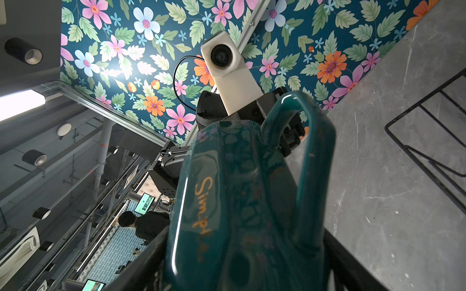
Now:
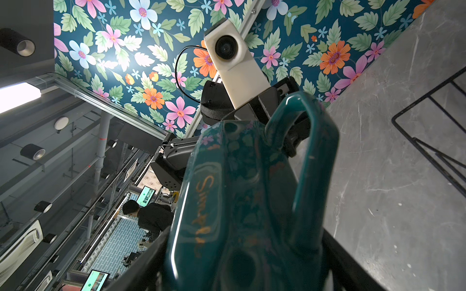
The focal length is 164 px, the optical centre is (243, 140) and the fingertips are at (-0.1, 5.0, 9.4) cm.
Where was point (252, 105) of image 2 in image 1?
[246, 112]
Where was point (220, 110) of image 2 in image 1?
[215, 119]
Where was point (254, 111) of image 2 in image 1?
[248, 116]
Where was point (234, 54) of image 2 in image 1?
[229, 62]
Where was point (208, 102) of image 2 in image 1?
[203, 112]
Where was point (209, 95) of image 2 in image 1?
[205, 105]
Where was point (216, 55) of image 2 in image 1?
[212, 63]
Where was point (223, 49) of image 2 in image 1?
[218, 57]
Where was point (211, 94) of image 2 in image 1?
[206, 104]
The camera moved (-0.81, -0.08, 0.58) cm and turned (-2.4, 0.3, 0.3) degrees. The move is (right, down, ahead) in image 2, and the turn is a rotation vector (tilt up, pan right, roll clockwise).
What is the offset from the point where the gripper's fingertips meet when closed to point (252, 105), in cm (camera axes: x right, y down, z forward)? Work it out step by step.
Same point in image 1: (246, 112)
Lens distortion: small
Corrected for the turn = (246, 112) rotated by (2.4, -0.3, -0.3) degrees = (245, 105)
Parallax in x = 245 − 252 = -7 px, too small to triangulate
Depth ≈ 17.1 cm
Right of the camera ≈ 0.9 cm
Down from the camera ≈ -3.4 cm
Offset = (right, down, depth) − fingertips = (0.9, -3.4, 17.1) − (-0.1, 5.0, 9.4) = (1.0, -8.4, 7.7) cm
Between the fingers? no
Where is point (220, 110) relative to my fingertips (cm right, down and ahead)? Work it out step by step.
Same point in image 1: (215, 119)
Lens distortion: small
Corrected for the turn = (215, 119) rotated by (2.4, -0.3, -0.3) degrees = (214, 112)
Parallax in x = 214 − 220 = -6 px, too small to triangulate
Depth ≈ 26.3 cm
Right of the camera ≈ -3.7 cm
Down from the camera ≈ -4.5 cm
Offset = (right, down, depth) − fingertips = (-3.7, -4.5, 26.3) − (-0.1, 5.0, 9.4) = (-3.6, -9.5, 16.9) cm
Between the fingers? no
